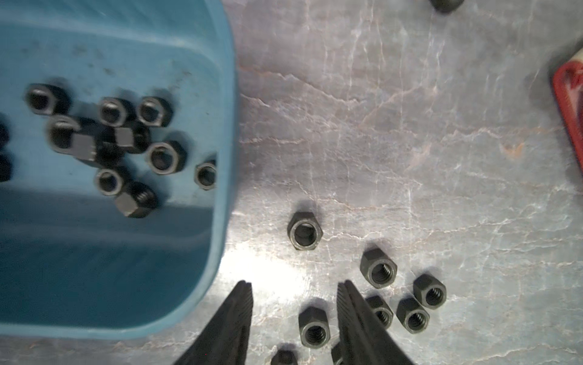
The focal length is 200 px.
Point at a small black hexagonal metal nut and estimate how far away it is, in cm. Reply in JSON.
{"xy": [377, 266], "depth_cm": 16.0}
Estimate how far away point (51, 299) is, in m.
0.109
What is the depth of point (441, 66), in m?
0.149
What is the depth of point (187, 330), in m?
0.167
